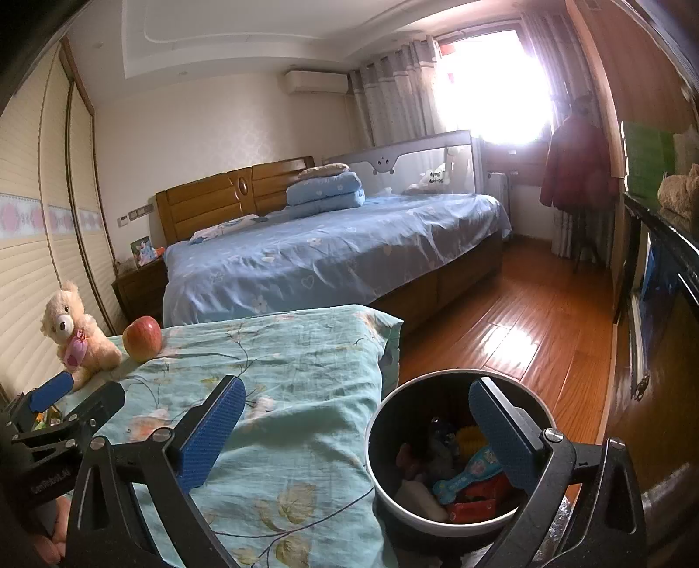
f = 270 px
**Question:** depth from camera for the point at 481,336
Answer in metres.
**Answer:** ~1.07 metres

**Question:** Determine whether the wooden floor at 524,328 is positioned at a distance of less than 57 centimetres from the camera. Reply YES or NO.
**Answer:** NO

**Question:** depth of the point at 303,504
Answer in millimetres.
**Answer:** ~166 millimetres

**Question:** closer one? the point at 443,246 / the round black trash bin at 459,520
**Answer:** the round black trash bin at 459,520

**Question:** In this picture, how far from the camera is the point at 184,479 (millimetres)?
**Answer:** ~56 millimetres

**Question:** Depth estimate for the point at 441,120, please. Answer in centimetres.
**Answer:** ~206 centimetres

